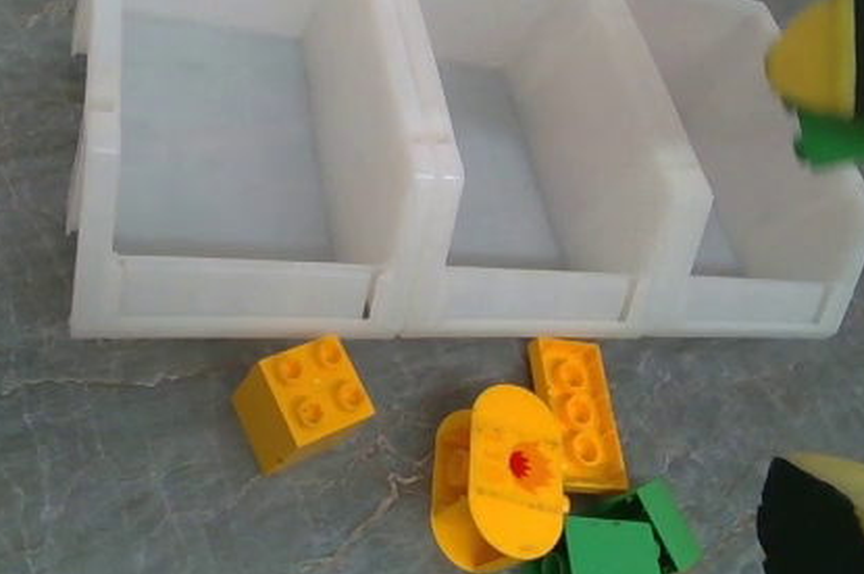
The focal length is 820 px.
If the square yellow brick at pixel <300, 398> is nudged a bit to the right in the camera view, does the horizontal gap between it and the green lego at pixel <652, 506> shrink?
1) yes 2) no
1
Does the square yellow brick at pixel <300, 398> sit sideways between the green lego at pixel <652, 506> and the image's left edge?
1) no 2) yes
2
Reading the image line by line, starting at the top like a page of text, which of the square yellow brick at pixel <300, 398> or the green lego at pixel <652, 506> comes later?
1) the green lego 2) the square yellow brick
1
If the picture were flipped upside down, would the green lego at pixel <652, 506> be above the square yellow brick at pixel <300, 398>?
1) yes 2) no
1
